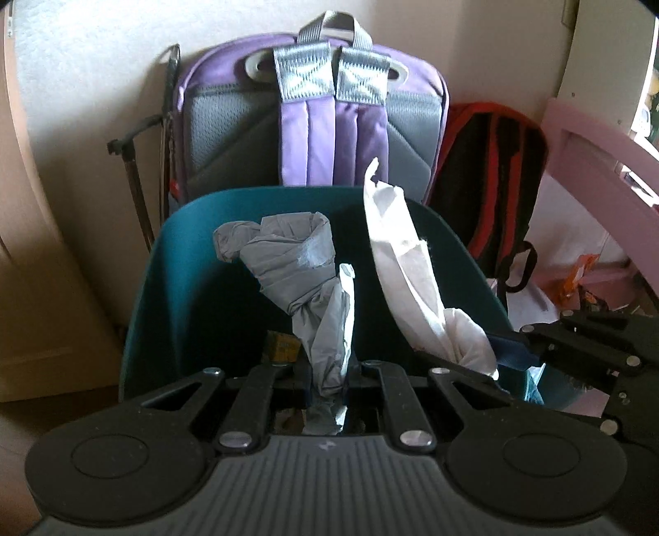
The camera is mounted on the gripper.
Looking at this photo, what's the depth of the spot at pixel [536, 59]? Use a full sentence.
Relative to the camera, the spot at pixel [536, 59] sits at a depth of 366 millimeters.

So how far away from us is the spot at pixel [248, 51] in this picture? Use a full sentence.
The camera sees the spot at pixel [248, 51] at a depth of 201 millimeters.

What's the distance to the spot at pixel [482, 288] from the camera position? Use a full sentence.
The scene depth at the spot at pixel [482, 288] is 188 millimeters.

